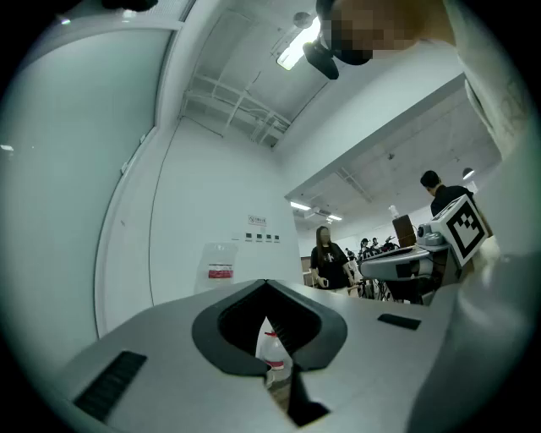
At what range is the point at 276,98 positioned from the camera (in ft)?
5.974

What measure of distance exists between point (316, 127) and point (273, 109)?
3.060 feet

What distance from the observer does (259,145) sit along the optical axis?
7.641ft

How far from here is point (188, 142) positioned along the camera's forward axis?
1364 mm

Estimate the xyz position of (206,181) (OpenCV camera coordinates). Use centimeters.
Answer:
(-71.7, -39.3, 134.7)

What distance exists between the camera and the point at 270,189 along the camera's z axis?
6.540 ft

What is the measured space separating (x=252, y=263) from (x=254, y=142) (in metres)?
2.169

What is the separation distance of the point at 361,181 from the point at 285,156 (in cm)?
363.2

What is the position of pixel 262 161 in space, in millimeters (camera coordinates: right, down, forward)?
(-123, -975, 2163)

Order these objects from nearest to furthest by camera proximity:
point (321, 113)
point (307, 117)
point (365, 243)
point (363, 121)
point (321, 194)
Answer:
point (363, 121) → point (321, 113) → point (307, 117) → point (365, 243) → point (321, 194)

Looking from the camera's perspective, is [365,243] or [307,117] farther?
[365,243]

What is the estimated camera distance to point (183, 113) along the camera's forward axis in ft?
4.606

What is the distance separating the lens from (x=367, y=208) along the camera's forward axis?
557.0cm

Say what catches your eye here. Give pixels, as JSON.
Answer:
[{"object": "bottle", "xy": [273, 349]}]

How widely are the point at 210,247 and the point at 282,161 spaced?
212.9 centimetres

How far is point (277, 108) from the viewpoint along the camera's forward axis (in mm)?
2010

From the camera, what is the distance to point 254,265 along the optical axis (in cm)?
132.4
